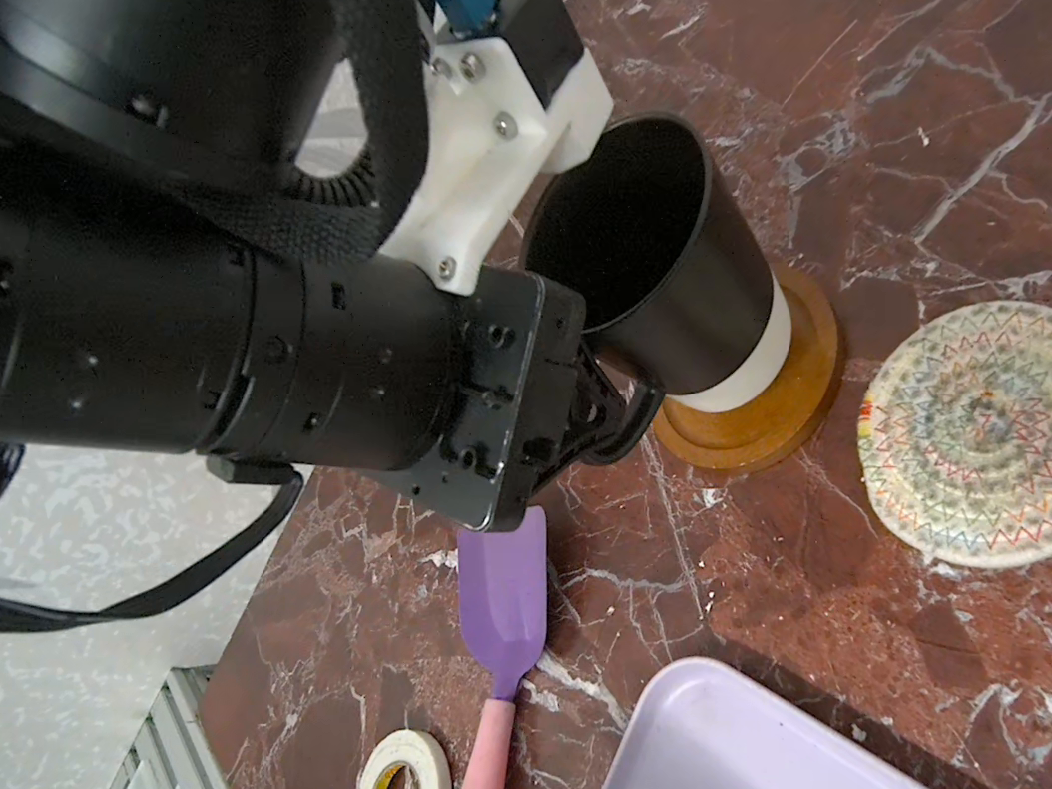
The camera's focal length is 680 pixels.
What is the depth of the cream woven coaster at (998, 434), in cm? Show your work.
Real span: about 10.7 cm
Edges: (1002, 300), (1002, 568)
Apparent span = 568 - 300 = 268 px
Distance from the camera = focal length * real span / apparent span = 680 * 10.7 / 268 = 27.1 cm
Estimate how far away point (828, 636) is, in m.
0.29
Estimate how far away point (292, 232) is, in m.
0.13
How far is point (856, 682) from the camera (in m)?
0.28
